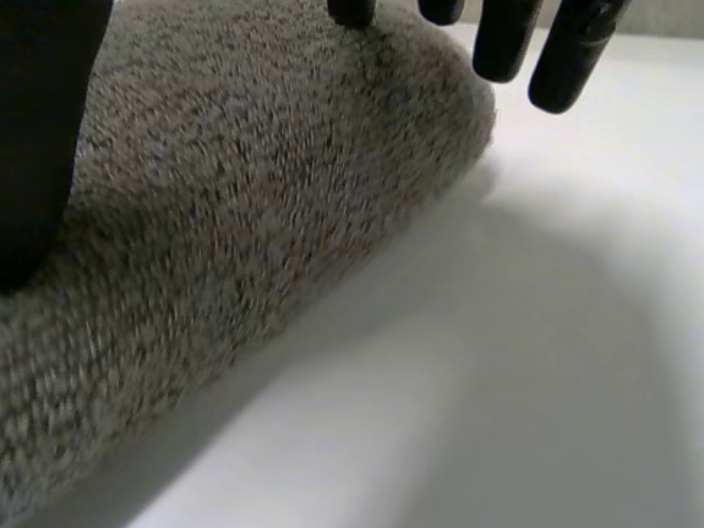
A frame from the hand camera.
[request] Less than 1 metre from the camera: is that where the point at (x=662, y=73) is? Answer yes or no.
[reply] Yes
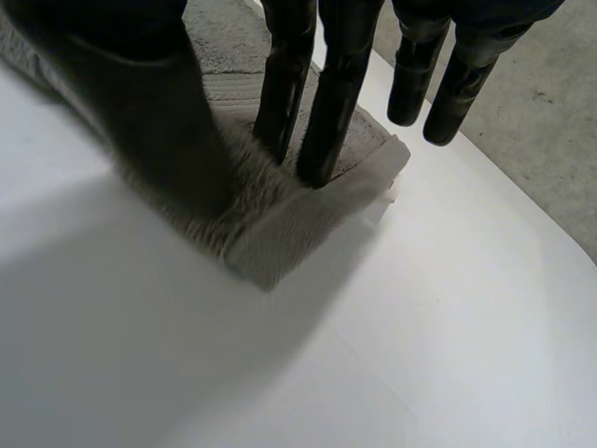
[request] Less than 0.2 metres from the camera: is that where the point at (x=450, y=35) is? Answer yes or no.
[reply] No
